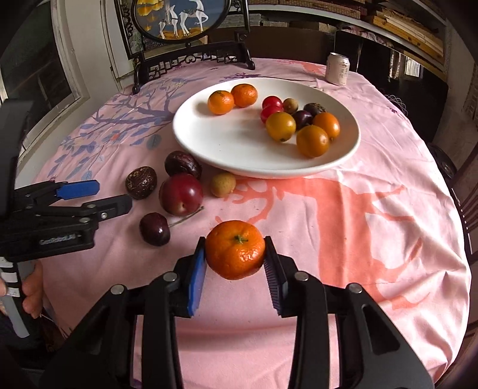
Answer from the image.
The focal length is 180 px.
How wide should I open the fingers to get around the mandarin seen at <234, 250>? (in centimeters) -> Roughly 3.5 centimeters.
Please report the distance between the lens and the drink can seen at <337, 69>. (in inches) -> Roughly 13.5 inches.
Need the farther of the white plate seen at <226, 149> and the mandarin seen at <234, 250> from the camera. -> The white plate.
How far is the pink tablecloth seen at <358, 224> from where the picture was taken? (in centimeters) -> Roughly 14.6 centimeters.
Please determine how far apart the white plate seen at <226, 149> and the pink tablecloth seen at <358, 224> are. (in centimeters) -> Roughly 16.7 centimeters.
